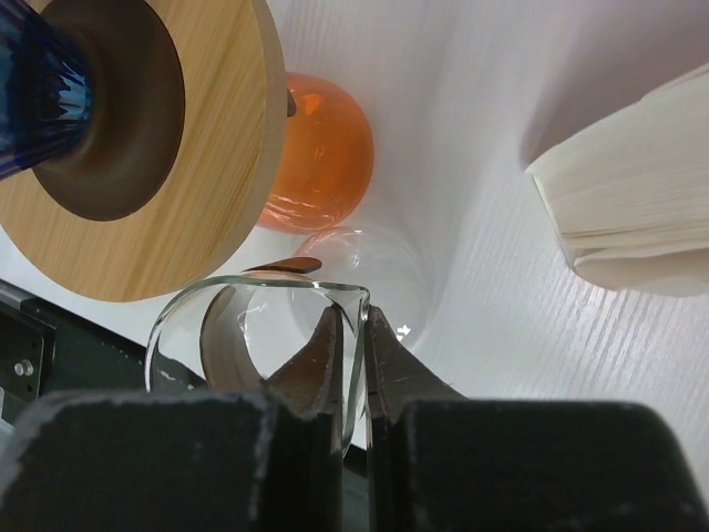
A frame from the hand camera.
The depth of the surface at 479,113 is twenty-three centimetres.
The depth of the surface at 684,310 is twenty-one centimetres.
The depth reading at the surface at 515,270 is twenty-three centimetres.
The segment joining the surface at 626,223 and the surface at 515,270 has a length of eight centimetres.
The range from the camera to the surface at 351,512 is twenty-eight centimetres.
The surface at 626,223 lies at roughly sixteen centimetres from the camera.
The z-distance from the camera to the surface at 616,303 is twenty-two centimetres.
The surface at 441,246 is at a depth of twenty-four centimetres.
